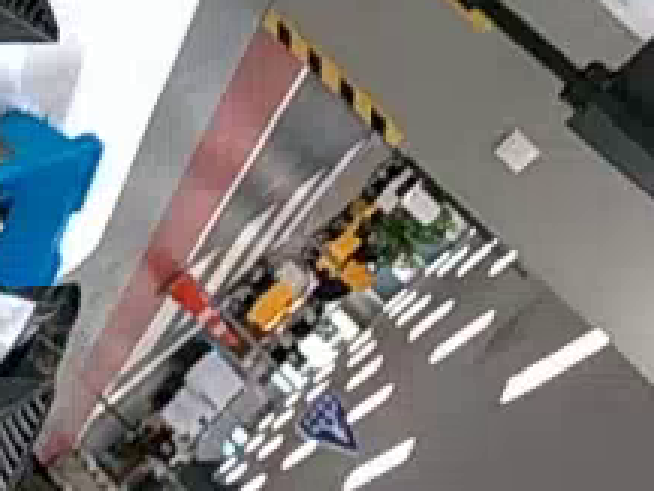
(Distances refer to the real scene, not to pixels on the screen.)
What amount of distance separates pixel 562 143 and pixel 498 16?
3.118ft

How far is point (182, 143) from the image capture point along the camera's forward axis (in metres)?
3.146

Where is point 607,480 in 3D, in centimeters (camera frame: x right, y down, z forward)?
(138.0, 116.1, 336.8)

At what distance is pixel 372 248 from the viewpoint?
10914 millimetres

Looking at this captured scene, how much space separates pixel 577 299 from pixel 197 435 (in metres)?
6.345

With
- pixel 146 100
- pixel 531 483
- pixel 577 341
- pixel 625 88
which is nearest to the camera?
pixel 146 100

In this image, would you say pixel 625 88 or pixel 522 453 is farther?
pixel 522 453

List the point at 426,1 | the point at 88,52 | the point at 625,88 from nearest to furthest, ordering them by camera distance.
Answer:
the point at 88,52 → the point at 625,88 → the point at 426,1

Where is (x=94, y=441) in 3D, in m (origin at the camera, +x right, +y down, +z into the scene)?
(-2.644, 2.225, 7.364)

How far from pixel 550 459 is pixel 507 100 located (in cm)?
247.7

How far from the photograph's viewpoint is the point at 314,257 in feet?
33.204

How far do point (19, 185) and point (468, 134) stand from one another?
6.988 ft

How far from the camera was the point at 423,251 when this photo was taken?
35.439 feet

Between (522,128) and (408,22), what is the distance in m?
0.580

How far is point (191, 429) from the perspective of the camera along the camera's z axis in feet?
26.102

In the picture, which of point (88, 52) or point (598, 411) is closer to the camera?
point (88, 52)

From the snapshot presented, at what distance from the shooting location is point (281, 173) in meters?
5.364

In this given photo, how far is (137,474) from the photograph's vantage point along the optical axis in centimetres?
760.4

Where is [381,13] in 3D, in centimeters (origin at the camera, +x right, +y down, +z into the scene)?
(20.5, -89.3, 247.3)

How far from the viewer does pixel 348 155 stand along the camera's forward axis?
23.293ft

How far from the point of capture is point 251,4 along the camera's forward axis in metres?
2.554

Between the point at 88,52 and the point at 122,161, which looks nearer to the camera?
the point at 88,52

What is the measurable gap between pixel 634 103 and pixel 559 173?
3.035 feet
